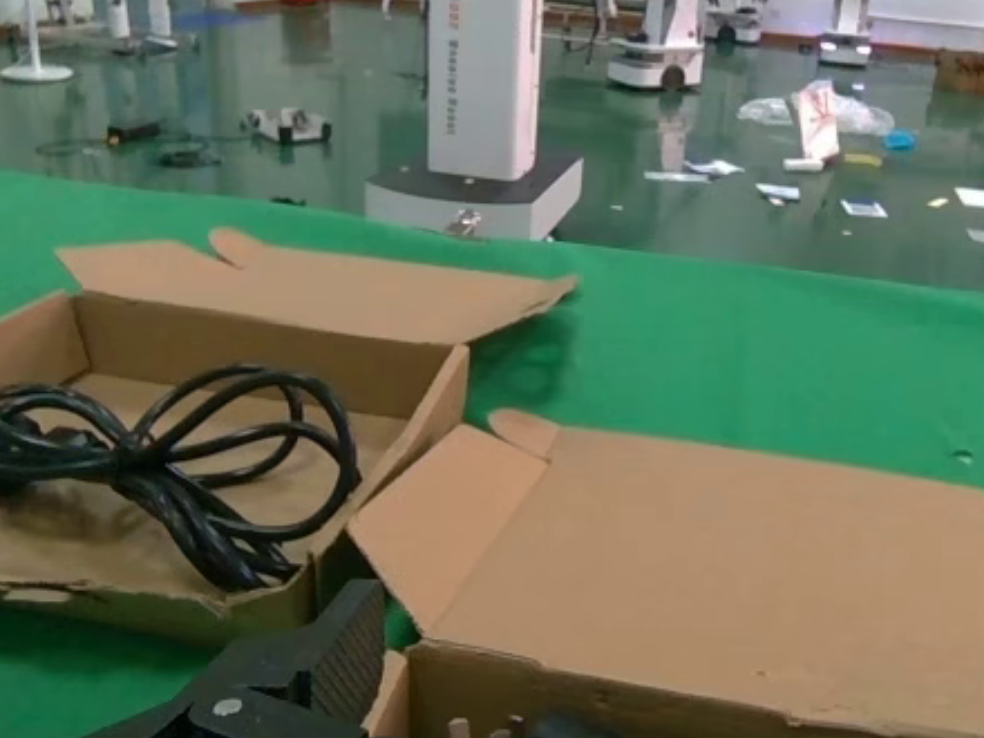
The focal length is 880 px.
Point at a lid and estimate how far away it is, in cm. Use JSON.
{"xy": [309, 289], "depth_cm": 63.0}
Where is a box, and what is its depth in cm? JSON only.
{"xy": [164, 311], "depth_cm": 51.3}
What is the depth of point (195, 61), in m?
5.463
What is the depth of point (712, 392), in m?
0.566
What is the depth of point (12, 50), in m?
5.166
